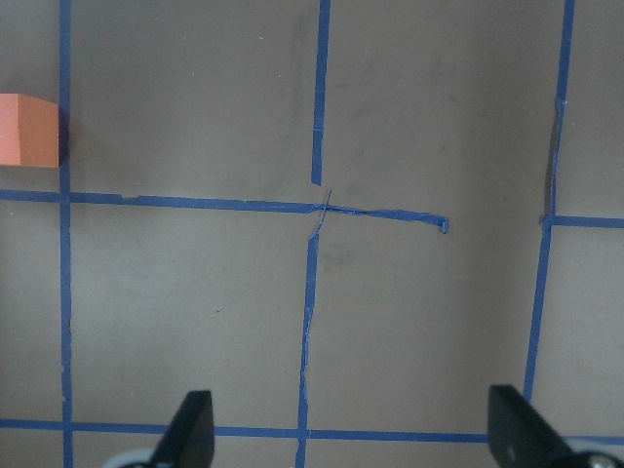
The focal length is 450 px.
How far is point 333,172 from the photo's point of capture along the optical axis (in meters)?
0.450

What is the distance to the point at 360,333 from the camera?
18.47 inches

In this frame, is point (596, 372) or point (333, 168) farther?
point (596, 372)

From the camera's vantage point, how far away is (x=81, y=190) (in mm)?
444

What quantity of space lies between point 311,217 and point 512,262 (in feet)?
0.695

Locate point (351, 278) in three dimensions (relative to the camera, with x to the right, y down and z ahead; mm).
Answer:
(39, 43, 462)

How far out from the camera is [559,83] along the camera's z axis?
447 mm

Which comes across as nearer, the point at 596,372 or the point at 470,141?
the point at 470,141

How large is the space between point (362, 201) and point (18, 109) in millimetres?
314

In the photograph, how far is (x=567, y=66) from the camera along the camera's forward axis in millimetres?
445

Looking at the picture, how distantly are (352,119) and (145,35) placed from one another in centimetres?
21.3

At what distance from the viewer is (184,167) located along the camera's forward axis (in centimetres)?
44.5

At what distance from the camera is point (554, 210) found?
46.1 centimetres

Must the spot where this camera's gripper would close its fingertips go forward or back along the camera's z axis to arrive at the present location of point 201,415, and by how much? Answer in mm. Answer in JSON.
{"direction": "back", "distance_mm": 29}

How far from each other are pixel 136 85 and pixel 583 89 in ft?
1.441

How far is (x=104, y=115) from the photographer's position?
1.436 ft

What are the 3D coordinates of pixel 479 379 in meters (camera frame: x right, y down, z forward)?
(0.176, 0.152, 0.479)

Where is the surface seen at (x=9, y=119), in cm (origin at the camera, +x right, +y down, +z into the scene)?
(-25.4, -9.7, 37.6)

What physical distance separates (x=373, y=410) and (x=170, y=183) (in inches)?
12.39

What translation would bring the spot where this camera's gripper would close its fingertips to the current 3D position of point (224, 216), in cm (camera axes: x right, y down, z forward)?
(-10.0, -7.7, 29.1)

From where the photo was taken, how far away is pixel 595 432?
1.606 feet

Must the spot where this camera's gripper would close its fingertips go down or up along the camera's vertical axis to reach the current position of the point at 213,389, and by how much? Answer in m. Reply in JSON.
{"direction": "down", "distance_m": 0.102}

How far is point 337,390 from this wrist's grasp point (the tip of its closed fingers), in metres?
0.332

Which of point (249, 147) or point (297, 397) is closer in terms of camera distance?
point (249, 147)

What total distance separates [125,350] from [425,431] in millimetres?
326
